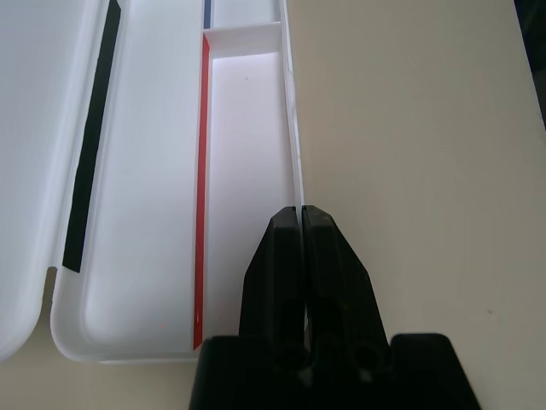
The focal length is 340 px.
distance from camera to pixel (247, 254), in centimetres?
12.9

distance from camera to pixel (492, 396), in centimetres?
10.6

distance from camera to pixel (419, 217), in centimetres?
12.7

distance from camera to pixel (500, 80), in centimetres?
14.2

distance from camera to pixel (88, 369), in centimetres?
12.2

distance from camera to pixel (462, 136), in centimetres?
13.6

